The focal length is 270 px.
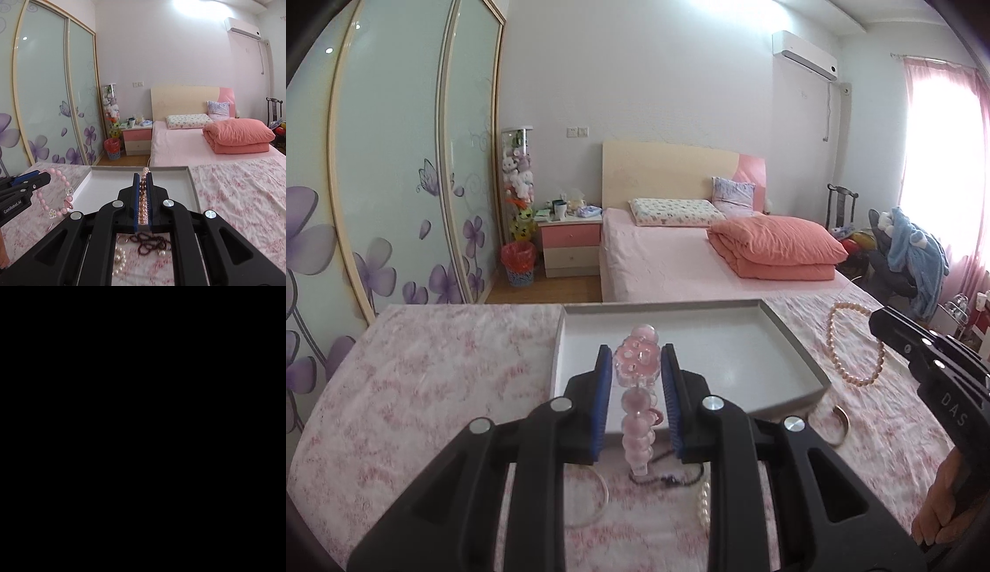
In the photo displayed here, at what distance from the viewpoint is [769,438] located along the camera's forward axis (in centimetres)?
6.1

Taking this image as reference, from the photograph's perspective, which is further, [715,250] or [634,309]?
[715,250]

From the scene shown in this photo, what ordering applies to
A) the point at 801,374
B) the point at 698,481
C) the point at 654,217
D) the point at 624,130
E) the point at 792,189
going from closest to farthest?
the point at 698,481
the point at 801,374
the point at 654,217
the point at 624,130
the point at 792,189

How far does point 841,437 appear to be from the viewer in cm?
21.5

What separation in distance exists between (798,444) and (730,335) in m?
0.353

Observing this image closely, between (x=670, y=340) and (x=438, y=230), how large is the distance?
1360 millimetres

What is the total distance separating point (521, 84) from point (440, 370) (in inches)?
87.78

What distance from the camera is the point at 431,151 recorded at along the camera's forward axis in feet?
3.040

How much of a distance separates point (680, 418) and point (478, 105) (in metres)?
2.099

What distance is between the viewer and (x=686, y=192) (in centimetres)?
213.6

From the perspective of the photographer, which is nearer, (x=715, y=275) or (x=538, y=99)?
(x=715, y=275)

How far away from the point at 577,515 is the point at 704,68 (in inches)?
103.56

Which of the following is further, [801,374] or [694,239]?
[694,239]

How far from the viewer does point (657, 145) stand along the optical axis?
1.945 meters

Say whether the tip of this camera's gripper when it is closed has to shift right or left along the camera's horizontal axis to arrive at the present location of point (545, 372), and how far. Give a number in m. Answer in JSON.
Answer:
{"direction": "left", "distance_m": 0.113}

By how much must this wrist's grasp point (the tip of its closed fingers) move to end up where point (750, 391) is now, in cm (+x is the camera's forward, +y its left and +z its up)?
(16.2, -13.8, -9.3)

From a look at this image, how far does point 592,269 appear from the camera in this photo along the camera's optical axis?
203.4 cm

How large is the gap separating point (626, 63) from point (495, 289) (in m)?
2.060

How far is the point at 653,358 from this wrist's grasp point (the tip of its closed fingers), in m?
0.012

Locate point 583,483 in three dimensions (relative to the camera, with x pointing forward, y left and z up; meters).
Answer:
(0.193, 0.048, -0.176)

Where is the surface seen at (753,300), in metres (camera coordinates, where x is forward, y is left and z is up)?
(0.426, -0.196, -0.022)

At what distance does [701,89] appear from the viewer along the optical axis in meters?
1.786

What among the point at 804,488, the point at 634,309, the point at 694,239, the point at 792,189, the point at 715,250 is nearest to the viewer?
the point at 804,488

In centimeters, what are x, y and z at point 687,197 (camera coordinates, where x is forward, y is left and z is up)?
(215.7, -42.2, 75.5)

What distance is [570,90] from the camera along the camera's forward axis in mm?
1658

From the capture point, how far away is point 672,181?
2.084 meters

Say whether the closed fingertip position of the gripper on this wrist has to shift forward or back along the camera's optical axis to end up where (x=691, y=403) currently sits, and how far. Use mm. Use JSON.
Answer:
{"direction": "back", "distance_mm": 55}
